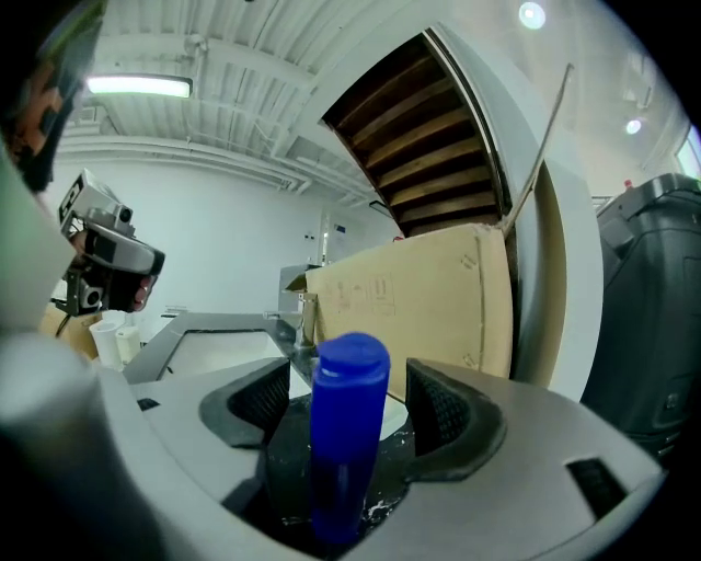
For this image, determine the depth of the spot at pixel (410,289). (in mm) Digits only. 235
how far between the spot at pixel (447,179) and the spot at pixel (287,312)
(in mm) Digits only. 1884
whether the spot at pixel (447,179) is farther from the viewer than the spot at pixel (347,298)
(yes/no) yes
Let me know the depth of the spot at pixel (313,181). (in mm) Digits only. 2528
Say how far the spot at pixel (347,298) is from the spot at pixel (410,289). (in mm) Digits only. 161
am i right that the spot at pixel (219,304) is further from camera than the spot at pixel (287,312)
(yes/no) yes
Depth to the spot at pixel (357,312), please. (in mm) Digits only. 336
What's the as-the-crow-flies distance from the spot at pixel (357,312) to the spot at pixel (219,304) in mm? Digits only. 2612
